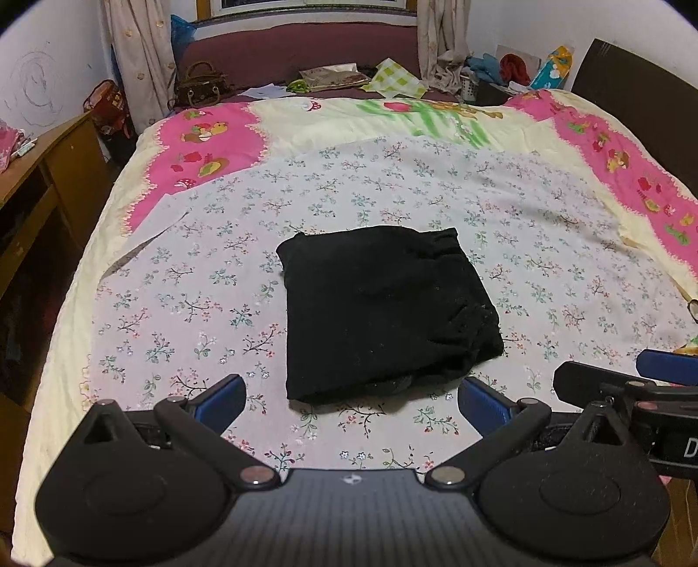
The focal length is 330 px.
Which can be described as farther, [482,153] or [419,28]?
[419,28]

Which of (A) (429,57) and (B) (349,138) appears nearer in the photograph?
(B) (349,138)

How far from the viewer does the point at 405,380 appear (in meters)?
0.322

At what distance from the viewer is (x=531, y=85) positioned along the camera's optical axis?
1376mm

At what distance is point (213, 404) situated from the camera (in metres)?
0.110

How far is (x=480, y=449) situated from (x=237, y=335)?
1.206 ft

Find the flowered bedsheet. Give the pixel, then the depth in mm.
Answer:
(545,226), 588 mm

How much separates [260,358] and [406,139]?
1.967ft

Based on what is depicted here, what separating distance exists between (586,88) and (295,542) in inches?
76.38

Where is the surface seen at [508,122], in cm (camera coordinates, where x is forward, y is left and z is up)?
(89.9, -53.9, 61.3)

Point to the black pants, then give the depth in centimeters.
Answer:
(384, 309), 36.7 centimeters

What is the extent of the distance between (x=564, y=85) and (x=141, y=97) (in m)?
2.563

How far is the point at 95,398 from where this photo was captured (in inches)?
12.24

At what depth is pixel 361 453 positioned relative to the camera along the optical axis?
31.2cm

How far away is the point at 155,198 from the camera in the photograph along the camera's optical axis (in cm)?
59.3

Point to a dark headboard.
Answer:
(636,109)

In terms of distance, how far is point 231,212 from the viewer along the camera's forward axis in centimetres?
55.3

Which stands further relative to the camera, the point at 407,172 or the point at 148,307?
the point at 407,172

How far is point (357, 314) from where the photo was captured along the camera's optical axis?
1.170 feet

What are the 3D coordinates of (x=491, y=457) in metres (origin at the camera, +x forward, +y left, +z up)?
(0.065, -0.033, -0.037)
